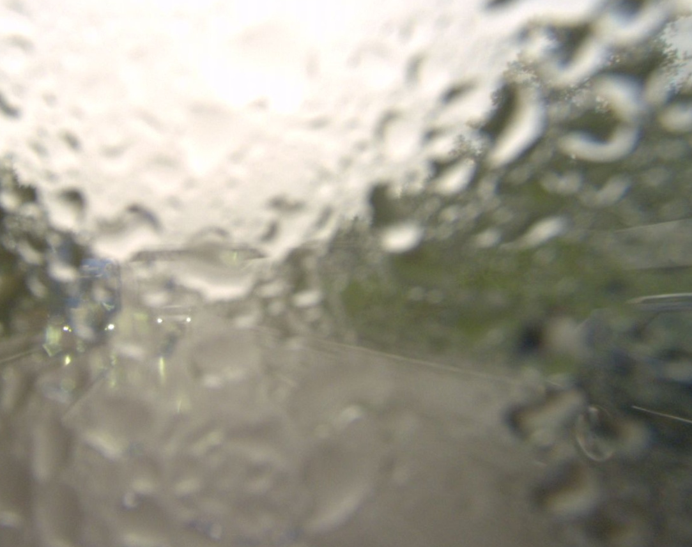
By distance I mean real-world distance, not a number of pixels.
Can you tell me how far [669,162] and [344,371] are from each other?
140 ft

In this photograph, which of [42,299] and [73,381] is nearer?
[73,381]

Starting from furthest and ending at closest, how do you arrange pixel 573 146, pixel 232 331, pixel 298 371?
pixel 573 146 → pixel 298 371 → pixel 232 331

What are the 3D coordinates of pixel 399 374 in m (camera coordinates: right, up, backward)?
(0.76, -1.73, -10.50)

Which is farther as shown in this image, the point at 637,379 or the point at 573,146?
the point at 573,146

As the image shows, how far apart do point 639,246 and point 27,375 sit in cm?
2089

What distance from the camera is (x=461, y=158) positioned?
7600cm

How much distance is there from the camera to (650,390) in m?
5.25

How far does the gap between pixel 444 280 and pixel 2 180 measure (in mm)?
60209

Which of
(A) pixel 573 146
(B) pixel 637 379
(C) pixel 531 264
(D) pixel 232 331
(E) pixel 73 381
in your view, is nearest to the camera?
(D) pixel 232 331

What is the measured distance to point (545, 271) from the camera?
16.4 metres

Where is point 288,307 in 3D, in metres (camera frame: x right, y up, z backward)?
(-3.93, -2.14, -37.70)

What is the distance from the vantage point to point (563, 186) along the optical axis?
61791 mm

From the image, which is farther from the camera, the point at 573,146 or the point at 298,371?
the point at 573,146

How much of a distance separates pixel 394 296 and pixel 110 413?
12847mm

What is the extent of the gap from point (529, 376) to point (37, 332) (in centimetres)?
3474

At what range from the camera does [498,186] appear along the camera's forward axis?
72507 mm

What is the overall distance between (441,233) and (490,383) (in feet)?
238

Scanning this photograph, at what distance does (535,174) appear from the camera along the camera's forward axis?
58.5 m

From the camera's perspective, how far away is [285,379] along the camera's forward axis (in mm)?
12222

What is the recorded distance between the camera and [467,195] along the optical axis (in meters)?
82.1

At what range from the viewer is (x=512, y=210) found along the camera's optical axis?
5882 centimetres

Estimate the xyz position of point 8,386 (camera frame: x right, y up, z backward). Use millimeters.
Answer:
(-7427, -2504, -11322)
